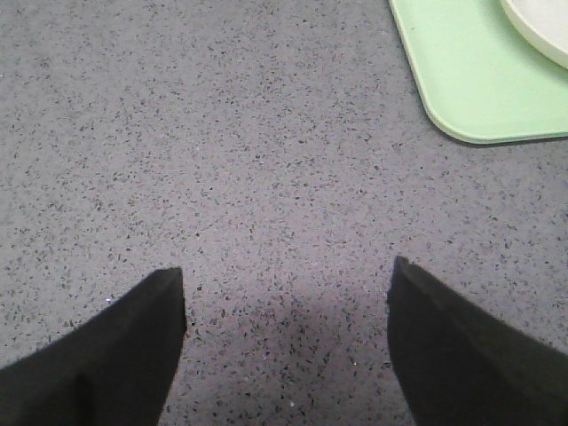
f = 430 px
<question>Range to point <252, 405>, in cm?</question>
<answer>Roughly 21.8 centimetres from the viewpoint.</answer>
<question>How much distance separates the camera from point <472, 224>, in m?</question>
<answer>0.266 metres from the camera.</answer>
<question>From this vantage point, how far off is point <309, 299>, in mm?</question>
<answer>243 millimetres or so.</answer>
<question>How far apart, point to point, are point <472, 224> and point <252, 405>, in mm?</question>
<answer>It comes to 163 millimetres.</answer>
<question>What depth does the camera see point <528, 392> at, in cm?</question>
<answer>Roughly 6.2 centimetres from the viewpoint.</answer>
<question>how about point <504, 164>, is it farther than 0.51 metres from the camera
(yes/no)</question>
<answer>no</answer>
